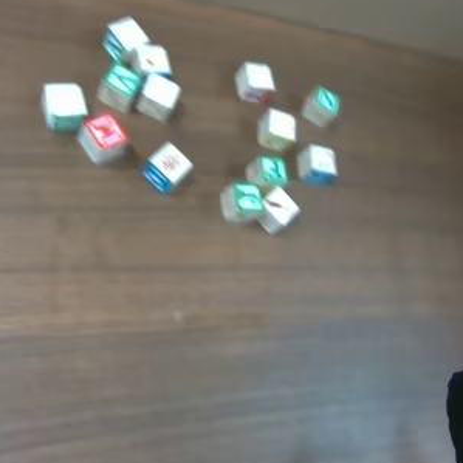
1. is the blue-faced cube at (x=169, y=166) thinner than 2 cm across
no
